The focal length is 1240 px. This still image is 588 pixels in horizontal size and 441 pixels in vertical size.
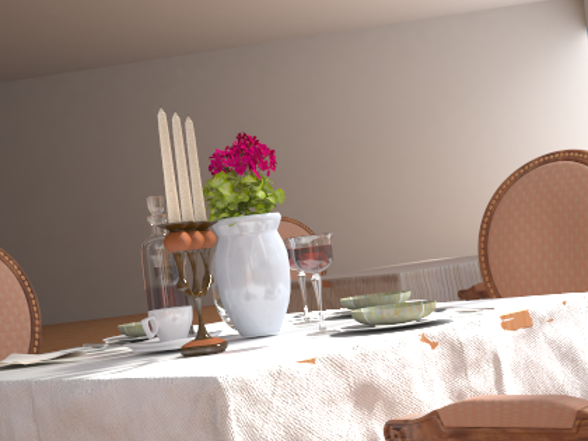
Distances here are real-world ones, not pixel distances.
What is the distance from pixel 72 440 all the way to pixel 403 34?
18.0 meters

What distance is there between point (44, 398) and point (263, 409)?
1.11 ft

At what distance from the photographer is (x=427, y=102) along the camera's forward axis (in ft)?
62.7

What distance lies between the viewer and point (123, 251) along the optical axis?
20.1 m

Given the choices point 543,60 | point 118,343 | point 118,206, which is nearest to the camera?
point 118,343

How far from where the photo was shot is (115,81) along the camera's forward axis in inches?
791

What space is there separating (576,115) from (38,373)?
696 inches

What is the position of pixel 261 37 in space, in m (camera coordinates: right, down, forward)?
(-0.50, -2.80, 19.01)

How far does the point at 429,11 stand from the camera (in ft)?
60.8

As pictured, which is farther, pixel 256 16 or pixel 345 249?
pixel 345 249

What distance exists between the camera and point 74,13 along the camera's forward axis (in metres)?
15.6

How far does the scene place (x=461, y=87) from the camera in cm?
1898

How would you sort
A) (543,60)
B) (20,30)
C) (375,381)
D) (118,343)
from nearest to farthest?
(375,381)
(118,343)
(20,30)
(543,60)

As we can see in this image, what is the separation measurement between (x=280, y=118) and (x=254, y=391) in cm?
1827

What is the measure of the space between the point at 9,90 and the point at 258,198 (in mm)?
19301

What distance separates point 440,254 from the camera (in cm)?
1906

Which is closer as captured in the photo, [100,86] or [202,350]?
[202,350]

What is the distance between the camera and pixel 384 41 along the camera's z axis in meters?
19.2

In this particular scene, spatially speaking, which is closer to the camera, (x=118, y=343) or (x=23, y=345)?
(x=118, y=343)

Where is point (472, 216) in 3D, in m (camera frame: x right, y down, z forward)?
(2.75, -0.07, 18.97)

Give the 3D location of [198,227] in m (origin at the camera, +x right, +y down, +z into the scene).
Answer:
(-0.13, 0.01, 1.70)

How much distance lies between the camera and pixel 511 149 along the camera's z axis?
742 inches

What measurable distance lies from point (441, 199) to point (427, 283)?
15325 mm
